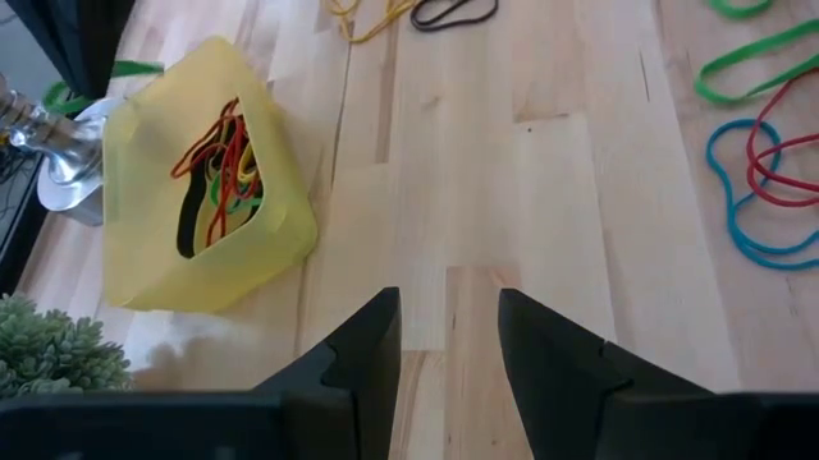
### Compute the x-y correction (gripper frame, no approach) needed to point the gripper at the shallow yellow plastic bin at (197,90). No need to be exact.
It's 0.19 meters left and 0.05 meters up.

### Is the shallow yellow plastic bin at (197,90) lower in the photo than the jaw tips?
No.

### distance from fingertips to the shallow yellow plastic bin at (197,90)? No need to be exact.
0.33 meters from the fingertips.

